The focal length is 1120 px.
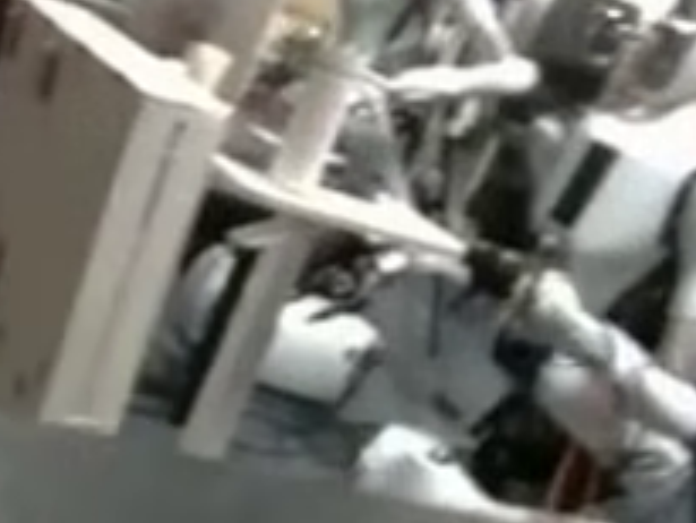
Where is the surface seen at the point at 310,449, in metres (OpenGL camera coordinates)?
(-0.100, -0.477, -2.867)

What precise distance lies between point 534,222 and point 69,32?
41.03 inches

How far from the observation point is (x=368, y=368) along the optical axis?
326.4 centimetres

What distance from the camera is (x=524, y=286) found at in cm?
185.8

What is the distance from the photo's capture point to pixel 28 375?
4.678 feet

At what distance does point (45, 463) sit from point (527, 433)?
1.952m

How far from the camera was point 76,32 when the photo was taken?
1568 mm

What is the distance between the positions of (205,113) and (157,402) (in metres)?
1.497

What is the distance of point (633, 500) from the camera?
7.428 feet

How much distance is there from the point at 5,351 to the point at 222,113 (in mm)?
483

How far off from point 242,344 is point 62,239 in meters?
0.367

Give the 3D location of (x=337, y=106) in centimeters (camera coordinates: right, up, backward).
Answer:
(-2.0, 19.6, -148.4)

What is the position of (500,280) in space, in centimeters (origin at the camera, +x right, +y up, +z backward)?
(22.6, -3.2, -186.6)

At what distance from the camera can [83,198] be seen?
4.501ft

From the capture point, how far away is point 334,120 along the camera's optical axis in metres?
1.493

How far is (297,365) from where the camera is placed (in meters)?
3.049

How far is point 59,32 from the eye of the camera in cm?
158.1
